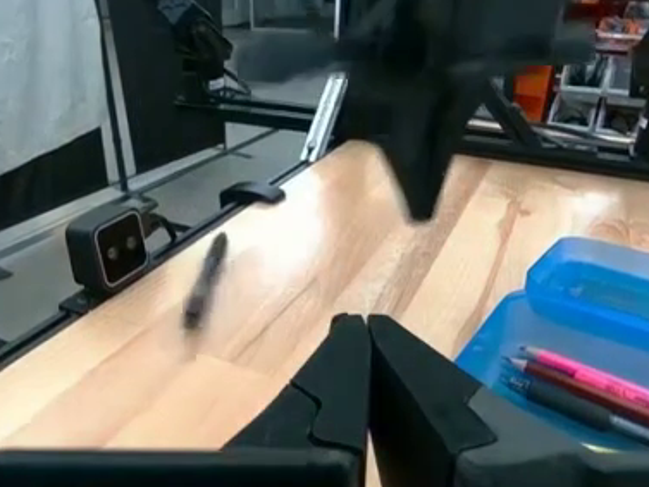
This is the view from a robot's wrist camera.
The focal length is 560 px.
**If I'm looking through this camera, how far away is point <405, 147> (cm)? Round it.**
28 centimetres

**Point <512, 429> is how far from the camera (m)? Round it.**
0.06 metres

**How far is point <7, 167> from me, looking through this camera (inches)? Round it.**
84 inches

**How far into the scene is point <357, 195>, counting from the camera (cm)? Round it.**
56 centimetres

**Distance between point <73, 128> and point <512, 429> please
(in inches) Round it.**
104 inches

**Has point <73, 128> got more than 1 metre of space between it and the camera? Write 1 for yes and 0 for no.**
1

